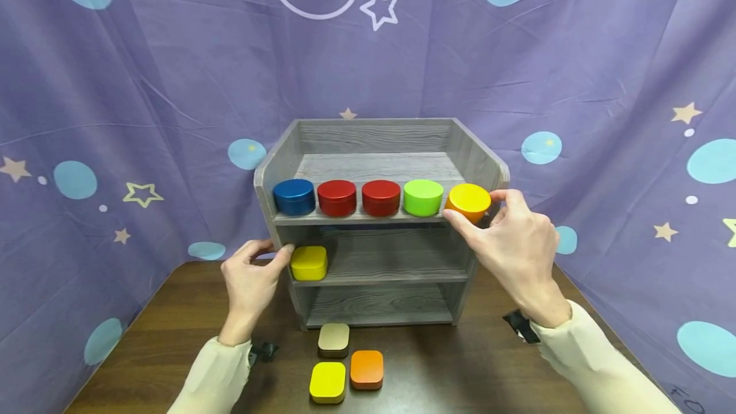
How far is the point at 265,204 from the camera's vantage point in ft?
1.154

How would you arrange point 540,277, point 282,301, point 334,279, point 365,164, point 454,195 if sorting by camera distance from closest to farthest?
point 540,277
point 454,195
point 334,279
point 365,164
point 282,301

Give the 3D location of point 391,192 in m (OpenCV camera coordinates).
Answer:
(0.021, -0.022, 0.373)

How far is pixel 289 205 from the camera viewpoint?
369mm

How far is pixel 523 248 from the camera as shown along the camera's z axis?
0.295 meters

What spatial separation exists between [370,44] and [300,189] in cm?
32.9

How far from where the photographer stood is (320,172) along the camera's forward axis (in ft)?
1.629

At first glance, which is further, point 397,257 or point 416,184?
point 397,257

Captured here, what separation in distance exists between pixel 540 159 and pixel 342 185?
443 millimetres

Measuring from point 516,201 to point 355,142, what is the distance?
1.160ft

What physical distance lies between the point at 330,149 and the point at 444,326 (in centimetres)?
47.1

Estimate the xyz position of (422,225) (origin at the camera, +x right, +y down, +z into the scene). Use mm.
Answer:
(101, 44, 592)

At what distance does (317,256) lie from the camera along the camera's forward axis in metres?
0.460

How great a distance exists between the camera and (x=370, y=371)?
0.459 metres

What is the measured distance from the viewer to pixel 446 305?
1.950ft

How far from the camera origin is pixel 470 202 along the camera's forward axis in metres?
0.348

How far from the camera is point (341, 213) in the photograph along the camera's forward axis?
37.5 centimetres

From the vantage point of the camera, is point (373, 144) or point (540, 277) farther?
point (373, 144)

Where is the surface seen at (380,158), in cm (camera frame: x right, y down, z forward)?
(1.1, -11.0, 55.9)

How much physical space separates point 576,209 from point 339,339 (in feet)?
1.965

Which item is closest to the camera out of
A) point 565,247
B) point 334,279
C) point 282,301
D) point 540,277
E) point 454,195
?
point 540,277

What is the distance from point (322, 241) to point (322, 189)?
215 mm

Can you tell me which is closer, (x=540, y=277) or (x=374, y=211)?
(x=540, y=277)
